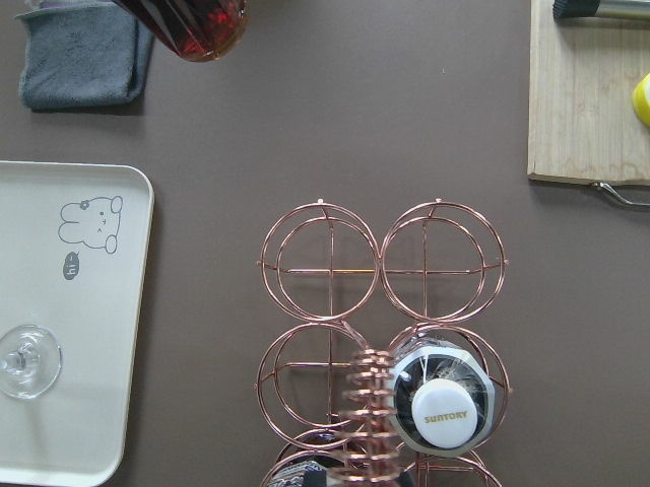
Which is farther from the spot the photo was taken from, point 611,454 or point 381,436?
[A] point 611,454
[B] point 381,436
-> A
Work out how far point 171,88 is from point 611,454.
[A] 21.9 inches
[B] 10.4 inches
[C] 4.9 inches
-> A
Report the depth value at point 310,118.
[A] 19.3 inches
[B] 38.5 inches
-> A
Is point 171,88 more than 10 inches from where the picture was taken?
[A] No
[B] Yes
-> B
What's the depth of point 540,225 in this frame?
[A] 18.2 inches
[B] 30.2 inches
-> A
